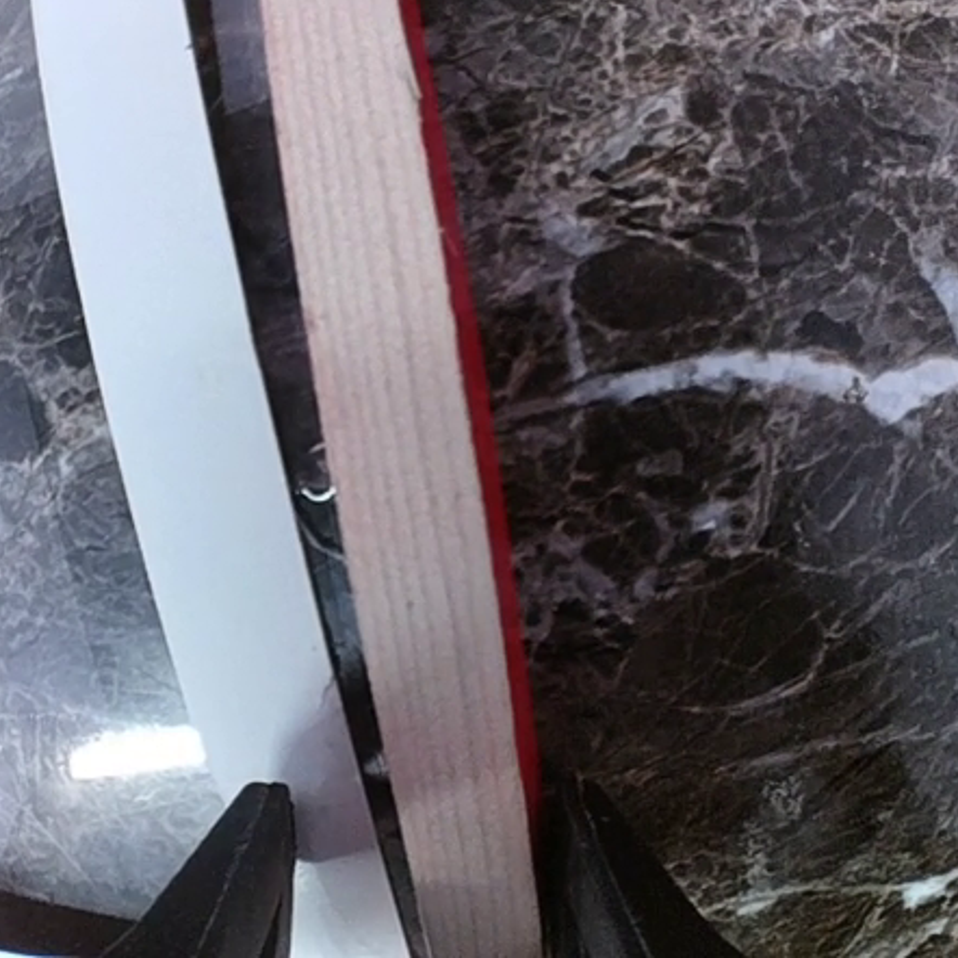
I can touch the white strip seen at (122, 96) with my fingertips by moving 0.04 metres left, 0.09 metres up and 0.05 metres forward.
